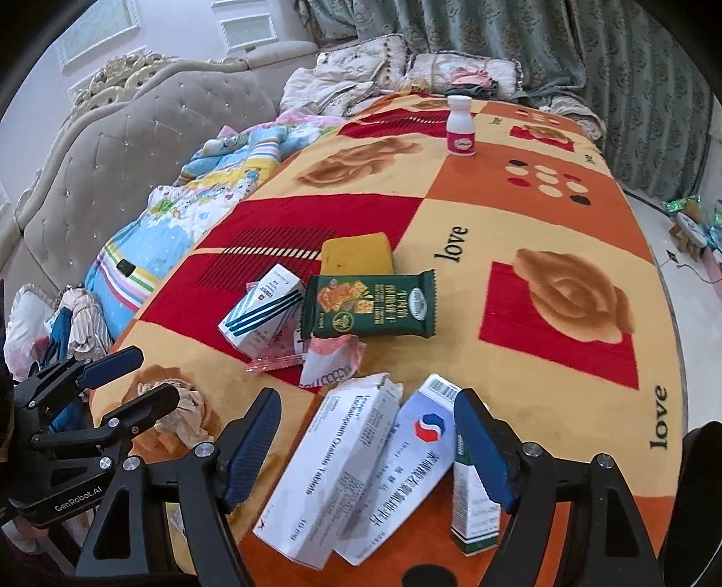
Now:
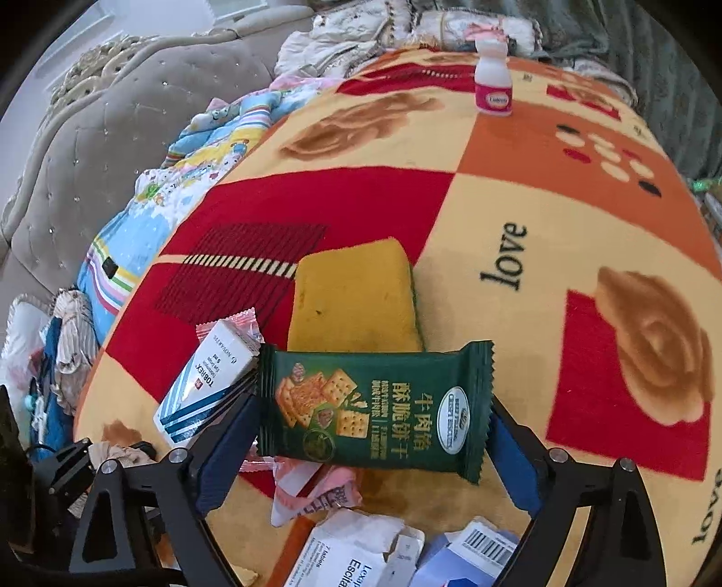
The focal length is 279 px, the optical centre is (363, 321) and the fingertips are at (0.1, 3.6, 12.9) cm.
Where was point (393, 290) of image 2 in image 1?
[383, 254]
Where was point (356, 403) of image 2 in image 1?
[366, 296]
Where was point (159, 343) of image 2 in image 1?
[202, 305]
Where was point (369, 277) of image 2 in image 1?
[369, 249]
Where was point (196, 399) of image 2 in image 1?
[258, 306]
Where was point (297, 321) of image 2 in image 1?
[325, 270]
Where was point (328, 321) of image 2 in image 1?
[345, 269]
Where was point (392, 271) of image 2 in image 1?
[383, 246]
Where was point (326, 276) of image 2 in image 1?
[342, 248]
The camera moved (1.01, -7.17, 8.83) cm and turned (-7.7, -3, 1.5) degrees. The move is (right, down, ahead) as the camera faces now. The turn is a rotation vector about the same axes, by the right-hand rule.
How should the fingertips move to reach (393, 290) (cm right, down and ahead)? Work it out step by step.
Same point in image 1: (383, 254)
Lens distortion: small
Without the rotation = (383, 254) rotated by (7.7, 3, -1.5) degrees = (397, 212)
Disparity in y = 212 - 290 = -78 px
Pixels from centre = 212 - 321 = -109 px
Depth = (focal length * move down - pixels from centre * move ahead) / disparity = (279 * (-7.17) - (-109) * 8.83) / (-78) = (-2000.43 - (-962.47)) / (-78) = -1037.96 / (-78) = 13.3 cm
Right of the camera = (x - centre x) * depth / focal length = (393 - 363) * 13.3 / 279 = 1.4 cm
Down from the camera = (y - centre y) * depth / focal length = (290 - 321) * 13.3 / 279 = -1.5 cm
From the fingertips = (right, down, depth) - fingertips = (1.4, -1.5, 13.3) - (0.1, 3.6, 12.9) = (1.3, -5.1, 0.4) cm
Would the fingertips close on that exact spot? no
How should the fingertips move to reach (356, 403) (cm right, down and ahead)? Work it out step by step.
Same point in image 1: (366, 296)
Lens distortion: small
Without the rotation = (366, 296) rotated by (7.7, 3, -1.5) degrees = (380, 257)
Disparity in y = 257 - 403 = -146 px
Pixels from centre = 257 - 321 = -64 px
Depth = (focal length * move down - pixels from centre * move ahead) / disparity = (279 * (-7.17) - (-64) * 8.83) / (-146) = (-2000.43 - (-565.12)) / (-146) = -1435.31 / (-146) = 9.8 cm
Right of the camera = (x - centre x) * depth / focal length = (356 - 363) * 9.8 / 279 = -0.2 cm
Down from the camera = (y - centre y) * depth / focal length = (403 - 321) * 9.8 / 279 = 2.9 cm
From the fingertips = (right, down, depth) - fingertips = (-0.2, 2.9, 9.8) - (0.1, 3.6, 12.9) = (-0.3, -0.7, -3.1) cm
Would the fingertips close on that exact spot? maybe
